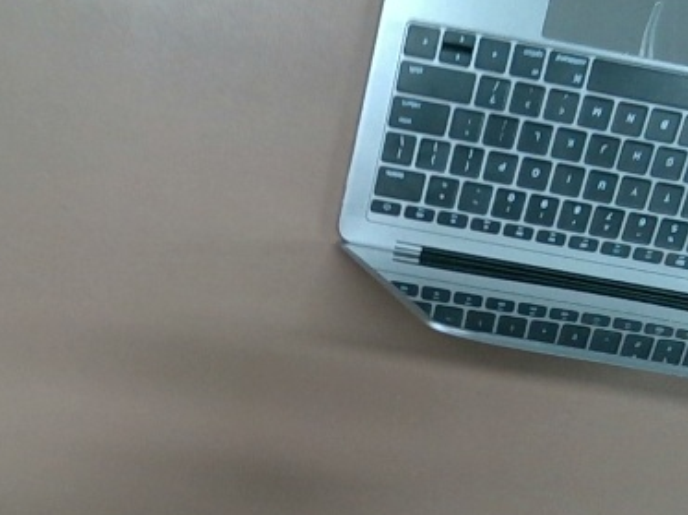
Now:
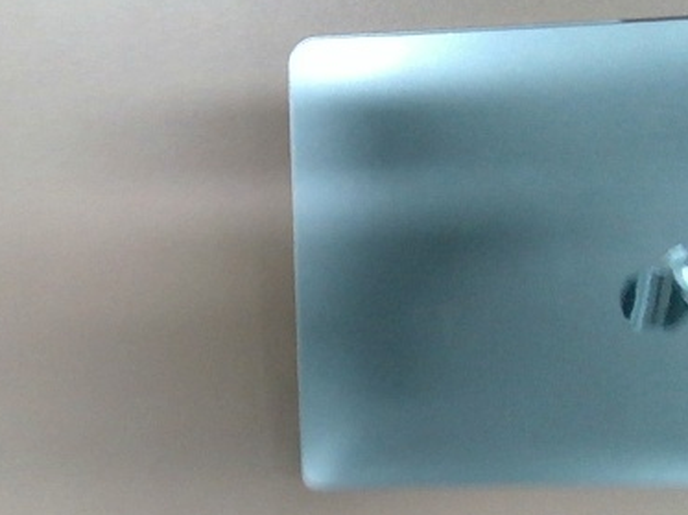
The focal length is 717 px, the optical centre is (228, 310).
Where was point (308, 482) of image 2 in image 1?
[342, 235]
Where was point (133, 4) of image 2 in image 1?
out of view
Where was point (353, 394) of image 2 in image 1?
[401, 150]
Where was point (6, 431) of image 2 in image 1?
[78, 134]
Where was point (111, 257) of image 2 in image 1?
out of view
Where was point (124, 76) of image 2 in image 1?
out of view
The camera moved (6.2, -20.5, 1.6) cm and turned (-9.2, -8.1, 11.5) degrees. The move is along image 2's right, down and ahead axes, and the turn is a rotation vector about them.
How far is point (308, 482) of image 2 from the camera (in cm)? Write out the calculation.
Match in image 1: (342, 235)
Lens distortion: small
Without the rotation = (342, 235) rotated by (9.2, 8.1, -11.5) degrees = (424, 78)
Parallax in y = 78 − 482 = -404 px
Pixels from centre = 78 − 310 = -232 px
Depth = (focal length × move down − pixels from centre × move ahead) / parallax = (717 × (-20.5) − (-232) × 1.6) / (-404) = (-14698.5 − (-371.2)) / (-404) = -14327.3 / (-404) = 35.5 cm
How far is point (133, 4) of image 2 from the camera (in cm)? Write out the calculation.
Match in image 1: out of view, so can't triangulate
Estimated depth ≈ 27.9 cm
